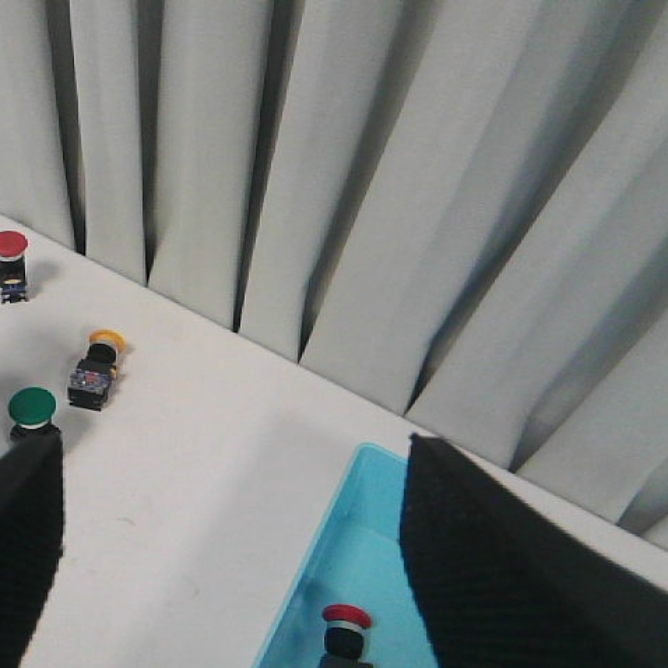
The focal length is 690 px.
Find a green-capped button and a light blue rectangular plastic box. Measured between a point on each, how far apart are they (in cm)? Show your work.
Green-capped button: at (31, 405), depth ~ 58.6 cm
Light blue rectangular plastic box: at (354, 566), depth ~ 59.6 cm
Difference across the image ~ 30.9 cm
Depth difference = 59.6 - 58.6 = 1.0 cm
Total distance = sqrt(difference across the image**2 + depth difference**2) = sqrt(30.9**2 + 1.0**2) = 30.9 cm
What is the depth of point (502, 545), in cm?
8.1
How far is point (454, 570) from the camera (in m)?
0.09
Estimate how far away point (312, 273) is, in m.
0.67
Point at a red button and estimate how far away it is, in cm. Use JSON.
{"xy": [9, 243], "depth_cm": 72.2}
